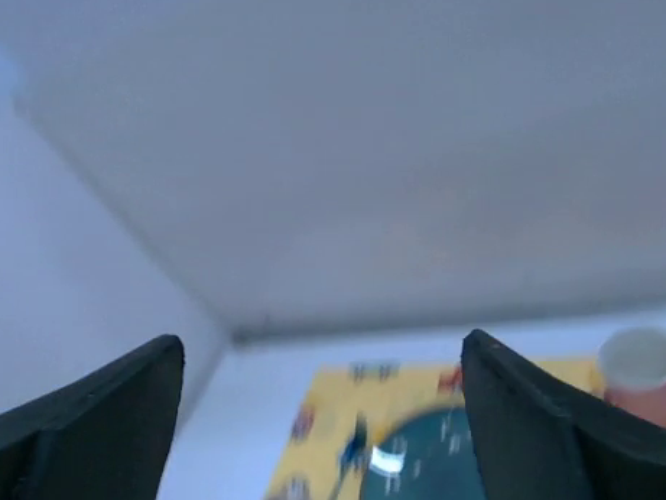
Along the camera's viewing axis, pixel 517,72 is five hundred twenty-three millimetres out.
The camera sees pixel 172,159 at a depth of seven hundred forty-three millimetres.
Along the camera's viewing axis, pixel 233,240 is eight hundred four millimetres out.
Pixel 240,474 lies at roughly seven hundred nineteen millimetres from the camera.
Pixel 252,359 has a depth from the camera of nine hundred five millimetres.
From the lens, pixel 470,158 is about five hundred ninety-five millimetres away.
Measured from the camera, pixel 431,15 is five hundred sixteen millimetres away.
